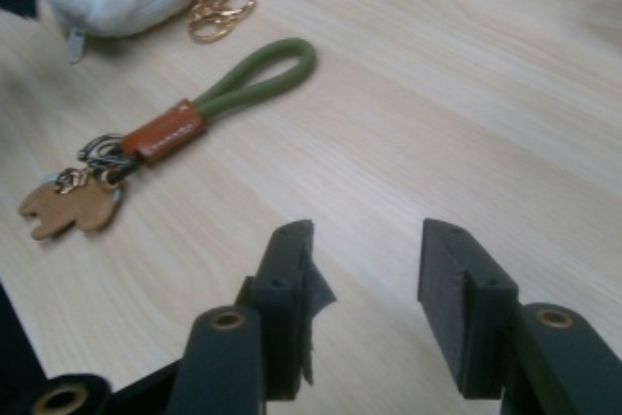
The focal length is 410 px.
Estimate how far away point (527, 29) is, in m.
0.181
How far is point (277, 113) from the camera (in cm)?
19.4
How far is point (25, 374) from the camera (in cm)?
27.2
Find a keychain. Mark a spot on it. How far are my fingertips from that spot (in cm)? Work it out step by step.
Where the fingertips would meet: pixel (362, 249), depth ≈ 11.2 cm
Keychain: pixel (77, 196), depth ≈ 19.4 cm
Ahead = object depth − fingertip depth = 19.4 − 11.2 = 8.2 cm
Right of the fingertips ≈ -12.9 cm
Down from the fingertips ≈ -2.0 cm
Distance = √(ahead² + right² + down²) = √(8.2² + (-12.9)² + (-2.0)²) = 15.4 cm
